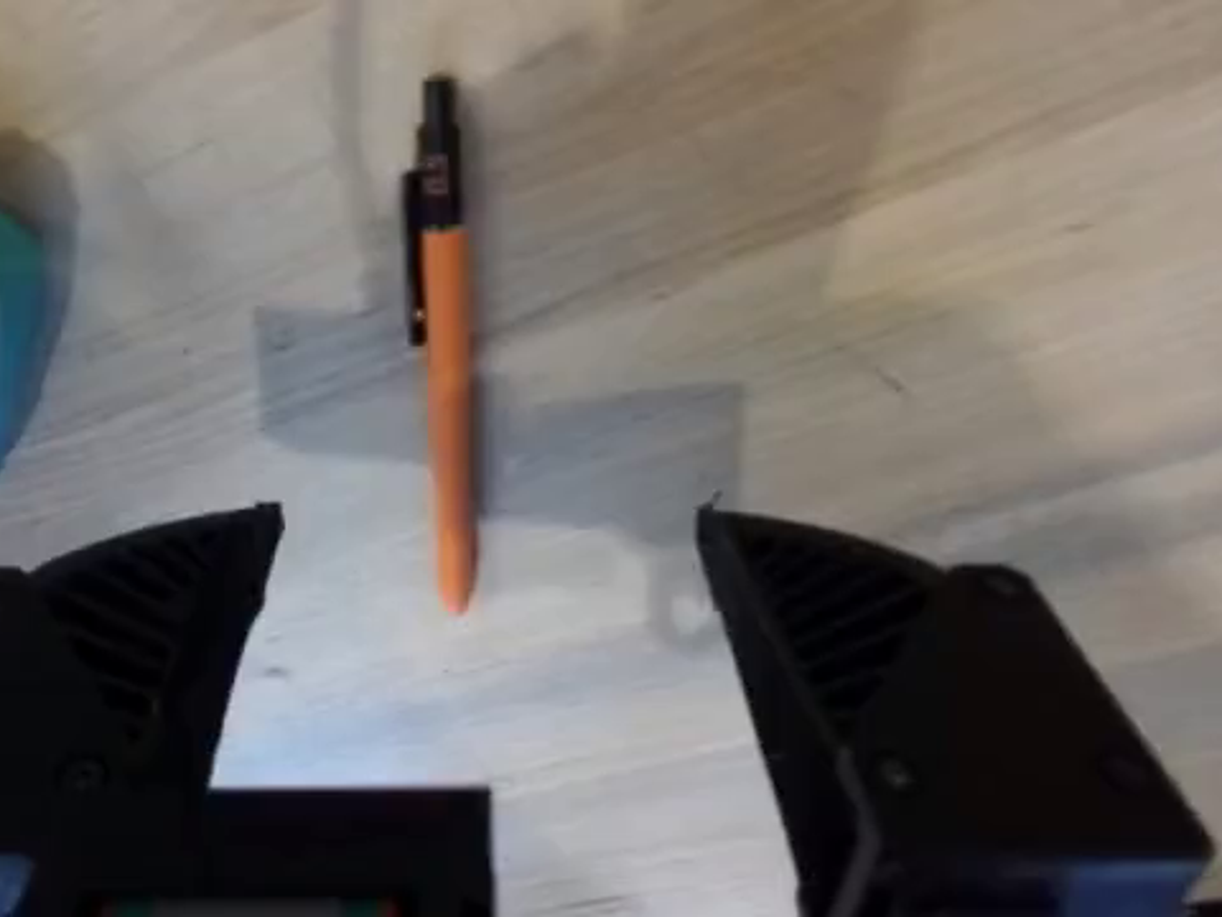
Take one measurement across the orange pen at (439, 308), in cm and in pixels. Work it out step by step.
True span ≈ 14.4 cm
Opposite edges: (431, 77), (451, 609)
Span in pixels = √((451 - 431)² + (609 - 77)²) = 532 px
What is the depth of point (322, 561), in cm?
27.9
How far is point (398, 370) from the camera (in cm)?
24.8
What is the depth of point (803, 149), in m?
0.21
